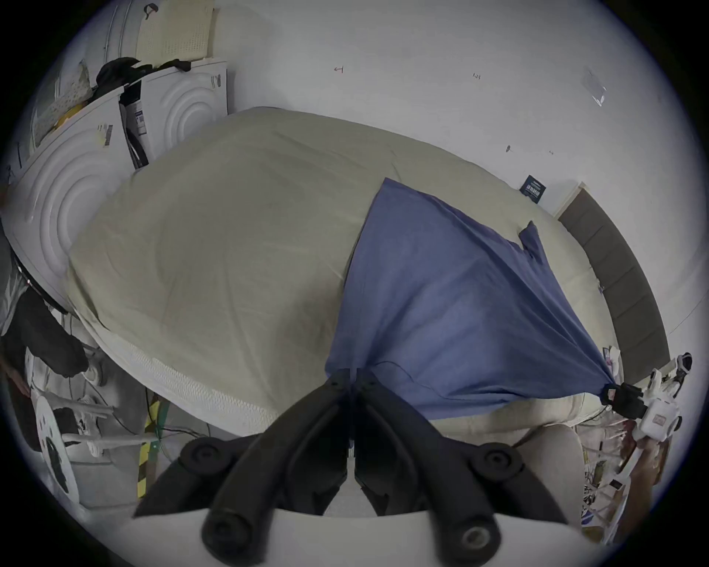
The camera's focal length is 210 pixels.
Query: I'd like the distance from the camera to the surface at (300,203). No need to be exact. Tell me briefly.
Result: Maybe 37 centimetres.
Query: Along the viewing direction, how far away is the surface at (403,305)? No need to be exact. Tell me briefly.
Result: Close to 29 centimetres.
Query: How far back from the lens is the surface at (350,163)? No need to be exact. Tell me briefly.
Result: It's roughly 50 centimetres from the lens.
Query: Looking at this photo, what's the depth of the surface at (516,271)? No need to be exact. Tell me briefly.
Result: 38 centimetres, roughly.
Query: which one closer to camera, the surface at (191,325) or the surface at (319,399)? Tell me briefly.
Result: The surface at (319,399).
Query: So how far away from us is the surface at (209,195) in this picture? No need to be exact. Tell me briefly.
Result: About 34 centimetres.
